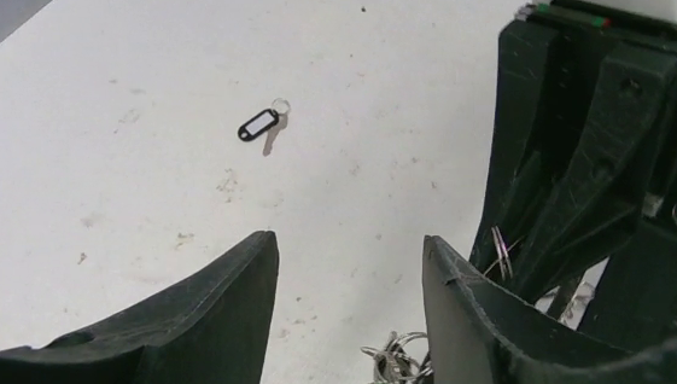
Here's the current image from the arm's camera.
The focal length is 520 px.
Between the point at <453, 378> and the point at <11, 34>, the more distant from the lens is the point at <11, 34>.
The picture puts the point at <584, 358> at a depth of 6 cm.
Seen from the camera, the point at <233, 161> lies at a depth of 54 cm.
